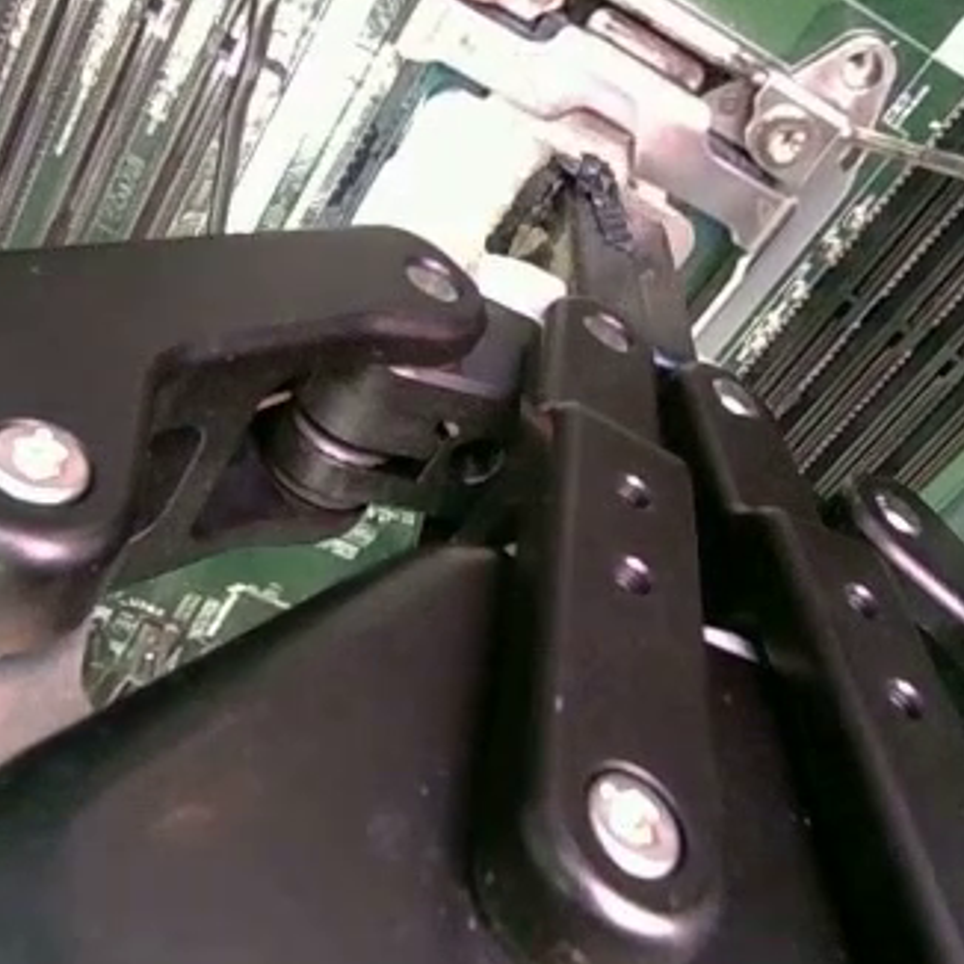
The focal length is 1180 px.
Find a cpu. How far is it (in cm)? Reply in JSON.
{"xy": [406, 199], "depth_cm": 16.4}
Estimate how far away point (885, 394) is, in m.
0.186
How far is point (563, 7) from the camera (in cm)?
15.6
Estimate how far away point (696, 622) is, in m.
0.083
